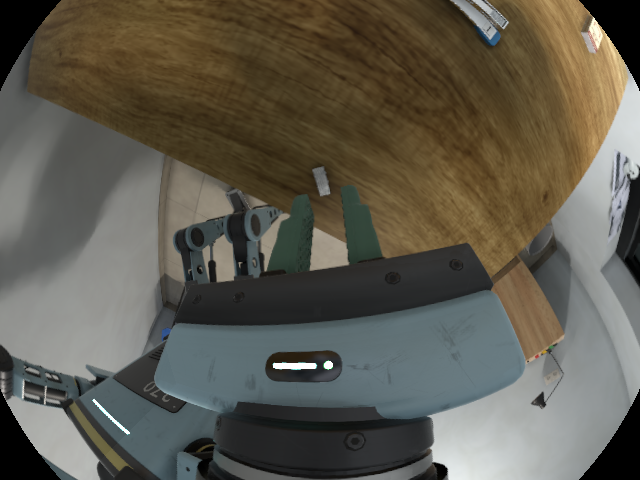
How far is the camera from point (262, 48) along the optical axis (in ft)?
0.343

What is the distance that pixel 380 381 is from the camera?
0.037 meters

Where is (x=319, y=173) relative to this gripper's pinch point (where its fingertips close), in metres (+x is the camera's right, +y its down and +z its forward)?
(-0.005, -0.026, 0.016)

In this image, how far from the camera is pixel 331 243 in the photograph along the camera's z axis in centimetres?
120.4

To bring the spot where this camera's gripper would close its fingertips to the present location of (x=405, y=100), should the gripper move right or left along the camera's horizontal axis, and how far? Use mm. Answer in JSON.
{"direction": "right", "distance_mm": 59}

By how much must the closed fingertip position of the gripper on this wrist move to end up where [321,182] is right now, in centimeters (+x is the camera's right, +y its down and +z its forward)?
(-0.4, -2.0, 2.1)

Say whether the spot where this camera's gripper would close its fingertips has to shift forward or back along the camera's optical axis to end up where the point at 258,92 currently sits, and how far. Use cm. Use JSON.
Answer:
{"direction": "back", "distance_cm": 2.3}

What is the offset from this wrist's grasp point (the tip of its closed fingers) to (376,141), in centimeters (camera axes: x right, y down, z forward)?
(3.9, -5.0, 0.1)

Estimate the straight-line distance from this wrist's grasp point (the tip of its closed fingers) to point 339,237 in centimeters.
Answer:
7.0

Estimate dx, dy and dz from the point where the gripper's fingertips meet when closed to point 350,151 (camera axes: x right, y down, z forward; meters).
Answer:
(0.019, -0.043, 0.007)

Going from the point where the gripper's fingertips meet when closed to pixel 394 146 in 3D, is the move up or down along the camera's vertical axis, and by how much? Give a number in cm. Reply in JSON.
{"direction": "up", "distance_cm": 4.8}

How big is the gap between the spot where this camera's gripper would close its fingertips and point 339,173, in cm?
3.6

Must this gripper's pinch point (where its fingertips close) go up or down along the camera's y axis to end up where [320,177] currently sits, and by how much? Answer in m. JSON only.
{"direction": "up", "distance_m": 0.024}

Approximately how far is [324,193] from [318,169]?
22 millimetres

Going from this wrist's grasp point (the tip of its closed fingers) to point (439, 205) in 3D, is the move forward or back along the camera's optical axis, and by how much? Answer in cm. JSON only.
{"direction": "forward", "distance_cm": 3.4}

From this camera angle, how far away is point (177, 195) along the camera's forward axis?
100.9 centimetres

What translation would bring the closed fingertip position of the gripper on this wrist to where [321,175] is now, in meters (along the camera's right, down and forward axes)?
(-0.004, -0.025, 0.017)

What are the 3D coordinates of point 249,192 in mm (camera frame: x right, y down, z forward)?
(-64, -43, 183)
